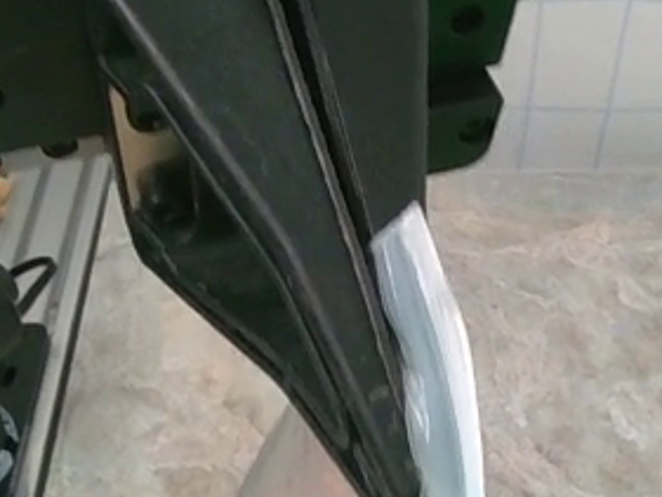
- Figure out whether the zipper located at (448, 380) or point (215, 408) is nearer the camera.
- the zipper located at (448, 380)
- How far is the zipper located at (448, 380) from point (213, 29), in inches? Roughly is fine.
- 2 in
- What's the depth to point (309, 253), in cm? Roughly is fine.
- 11 cm
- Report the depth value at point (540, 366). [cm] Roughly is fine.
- 58 cm
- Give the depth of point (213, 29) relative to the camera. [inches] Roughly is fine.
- 5 in
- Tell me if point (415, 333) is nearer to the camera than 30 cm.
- yep
